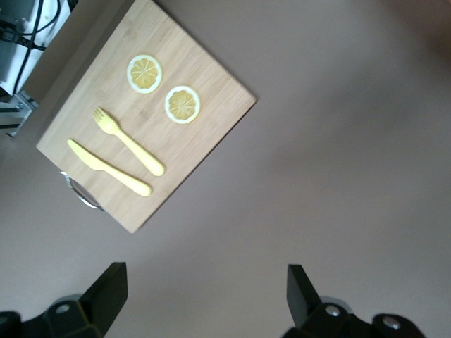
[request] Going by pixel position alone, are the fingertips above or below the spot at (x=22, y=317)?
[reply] The fingertips appear above the spot at (x=22, y=317) in the 2D image.
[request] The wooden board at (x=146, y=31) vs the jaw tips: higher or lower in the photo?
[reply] The wooden board at (x=146, y=31) is higher in the photo.
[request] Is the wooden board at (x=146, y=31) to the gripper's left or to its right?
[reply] Left, that's it.
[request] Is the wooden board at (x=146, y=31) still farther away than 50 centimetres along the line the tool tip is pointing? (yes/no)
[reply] No.
